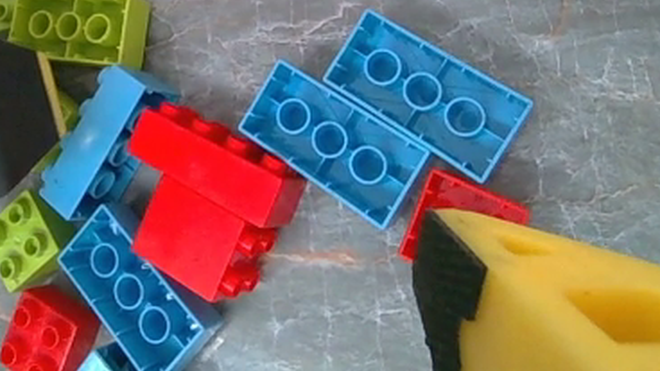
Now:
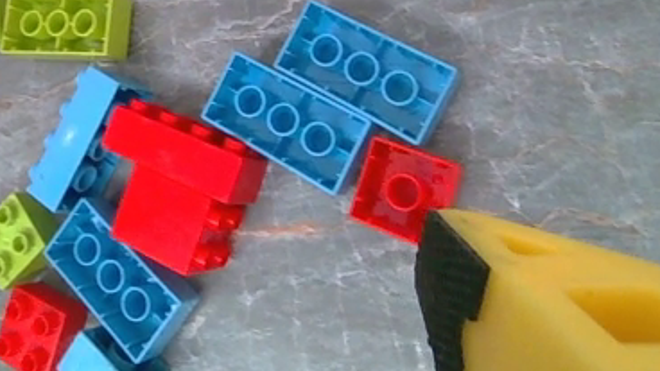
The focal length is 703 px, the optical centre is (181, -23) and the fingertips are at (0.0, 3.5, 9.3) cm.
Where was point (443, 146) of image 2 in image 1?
[507, 182]
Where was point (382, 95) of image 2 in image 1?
[444, 123]
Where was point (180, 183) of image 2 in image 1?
[211, 201]
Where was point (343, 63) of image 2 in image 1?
[401, 83]
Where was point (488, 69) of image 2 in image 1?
[563, 100]
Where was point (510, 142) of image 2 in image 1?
[583, 185]
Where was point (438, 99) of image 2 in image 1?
[509, 134]
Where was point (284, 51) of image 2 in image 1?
[335, 63]
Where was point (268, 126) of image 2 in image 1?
[311, 145]
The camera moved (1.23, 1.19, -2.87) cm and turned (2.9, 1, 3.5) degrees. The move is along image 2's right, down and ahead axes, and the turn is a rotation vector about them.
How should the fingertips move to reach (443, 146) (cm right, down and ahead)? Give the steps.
In image 1: (507, 182)
Lens distortion: small
Without the rotation = (507, 182) rotated by (-2.9, -1, -3.5) degrees = (510, 199)
Shift in x = 510 - 443 = 67 px
Pixels from centre = 510 - 181 = 329 px
Depth = (focal length * move right - pixels from centre * move ahead) / shift = (703 * 1.23 - 329 * (-2.87)) / 67 = (864.69 - (-944.23)) / 67 = 1808.92 / 67 = 27.0 cm
Right of the camera = (x - centre x) * depth / focal length = (443 - 181) * 27.0 / 703 = 10.1 cm
Down from the camera = (y - centre y) * depth / focal length = (146 - (-23)) * 27.0 / 703 = 6.5 cm
From the fingertips = (right, down, depth) - fingertips = (10.1, 6.5, 27.0) - (0.0, 3.5, 9.3) = (10.1, 3.0, 17.7) cm
Between the fingers? no
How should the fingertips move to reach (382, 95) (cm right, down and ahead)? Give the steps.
In image 1: (444, 123)
Lens distortion: small
Without the rotation = (444, 123) rotated by (-2.9, -1, -3.5) degrees = (443, 143)
Shift in x = 443 - 382 = 61 px
Pixels from centre = 443 - 181 = 262 px
Depth = (focal length * move right - pixels from centre * move ahead) / shift = (703 * 1.23 - 262 * (-2.87)) / 61 = (864.69 - (-751.94)) / 61 = 1616.63 / 61 = 26.5 cm
Right of the camera = (x - centre x) * depth / focal length = (382 - 181) * 26.5 / 703 = 7.6 cm
Down from the camera = (y - centre y) * depth / focal length = (95 - (-23)) * 26.5 / 703 = 4.4 cm
From the fingertips = (right, down, depth) - fingertips = (7.6, 4.4, 26.5) - (0.0, 3.5, 9.3) = (7.6, 0.9, 17.2) cm
Between the fingers? no
